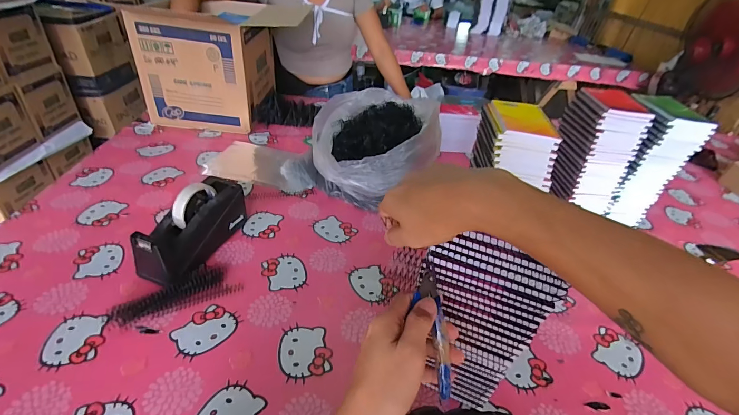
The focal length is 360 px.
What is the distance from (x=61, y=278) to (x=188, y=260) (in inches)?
8.03

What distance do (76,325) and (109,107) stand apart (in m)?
2.349

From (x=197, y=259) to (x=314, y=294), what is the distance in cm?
21.5

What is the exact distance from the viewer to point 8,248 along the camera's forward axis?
0.628m

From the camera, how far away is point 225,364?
0.492 meters

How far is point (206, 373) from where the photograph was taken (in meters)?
0.479

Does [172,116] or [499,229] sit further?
[172,116]

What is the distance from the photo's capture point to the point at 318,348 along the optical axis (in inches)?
20.63

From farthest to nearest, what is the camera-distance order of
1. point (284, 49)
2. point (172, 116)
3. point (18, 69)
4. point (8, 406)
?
point (18, 69) > point (284, 49) > point (172, 116) > point (8, 406)

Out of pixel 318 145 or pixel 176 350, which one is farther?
pixel 318 145

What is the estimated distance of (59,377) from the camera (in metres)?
0.460

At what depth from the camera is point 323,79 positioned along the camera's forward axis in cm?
134.0

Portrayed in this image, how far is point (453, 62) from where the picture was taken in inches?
87.93

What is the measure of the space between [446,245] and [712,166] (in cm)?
135.8

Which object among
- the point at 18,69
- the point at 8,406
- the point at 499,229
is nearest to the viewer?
the point at 499,229

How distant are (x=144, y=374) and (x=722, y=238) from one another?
1223 millimetres

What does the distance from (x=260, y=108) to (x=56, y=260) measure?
680mm

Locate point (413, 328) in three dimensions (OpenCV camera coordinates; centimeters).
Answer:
(3.7, 10.1, 29.7)

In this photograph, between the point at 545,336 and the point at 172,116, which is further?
the point at 172,116

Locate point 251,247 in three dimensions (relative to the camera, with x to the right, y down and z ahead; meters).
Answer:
(-0.225, 0.077, 0.679)

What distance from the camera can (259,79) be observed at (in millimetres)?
1080

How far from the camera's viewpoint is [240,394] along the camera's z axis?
462 millimetres

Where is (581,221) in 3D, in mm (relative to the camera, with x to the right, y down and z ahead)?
(141, 9, 237)
